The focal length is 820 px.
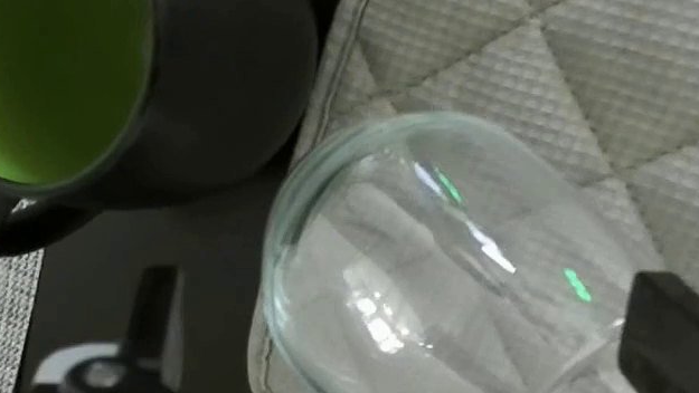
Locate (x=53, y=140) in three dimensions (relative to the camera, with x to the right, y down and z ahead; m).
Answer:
(-0.089, -0.017, 0.238)

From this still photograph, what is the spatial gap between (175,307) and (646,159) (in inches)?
6.58

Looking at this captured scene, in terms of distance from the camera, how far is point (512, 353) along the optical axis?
0.263 metres

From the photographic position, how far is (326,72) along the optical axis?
0.286 meters

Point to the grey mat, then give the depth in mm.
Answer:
[696, 50], 247 mm

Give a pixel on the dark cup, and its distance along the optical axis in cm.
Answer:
(224, 37), 21.2 cm

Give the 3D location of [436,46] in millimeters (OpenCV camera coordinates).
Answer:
(27, -49, 272)

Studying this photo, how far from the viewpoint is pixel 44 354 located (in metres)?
0.355

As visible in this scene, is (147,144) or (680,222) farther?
(680,222)

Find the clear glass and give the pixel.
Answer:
[449,283]

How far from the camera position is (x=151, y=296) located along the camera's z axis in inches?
5.44

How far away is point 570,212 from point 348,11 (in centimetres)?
9.8

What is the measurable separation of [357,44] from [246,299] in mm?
106

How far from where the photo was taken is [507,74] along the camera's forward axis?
0.872 ft

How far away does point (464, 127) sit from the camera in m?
0.263

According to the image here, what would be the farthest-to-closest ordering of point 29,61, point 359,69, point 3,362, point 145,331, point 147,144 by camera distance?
point 3,362 > point 359,69 > point 29,61 > point 147,144 > point 145,331

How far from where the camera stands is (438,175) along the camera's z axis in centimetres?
26.1

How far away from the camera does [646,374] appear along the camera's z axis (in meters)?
0.159

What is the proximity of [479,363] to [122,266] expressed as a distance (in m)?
0.154

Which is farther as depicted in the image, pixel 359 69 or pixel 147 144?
pixel 359 69
